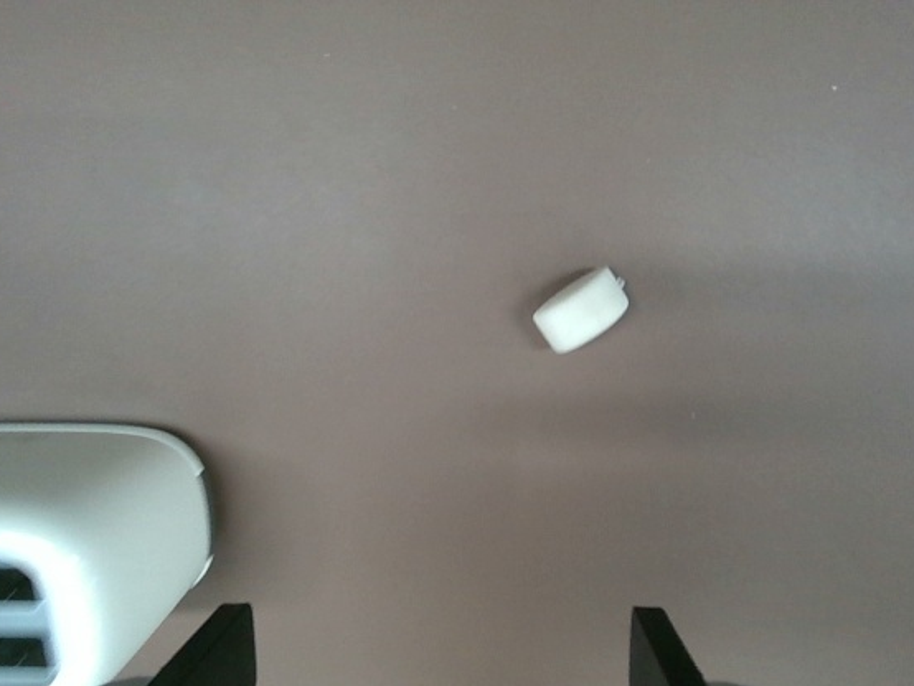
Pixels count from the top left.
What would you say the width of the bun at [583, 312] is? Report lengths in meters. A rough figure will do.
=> 0.04
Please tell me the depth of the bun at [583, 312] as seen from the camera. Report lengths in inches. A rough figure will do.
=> 17
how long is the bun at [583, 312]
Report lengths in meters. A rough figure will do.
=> 0.07
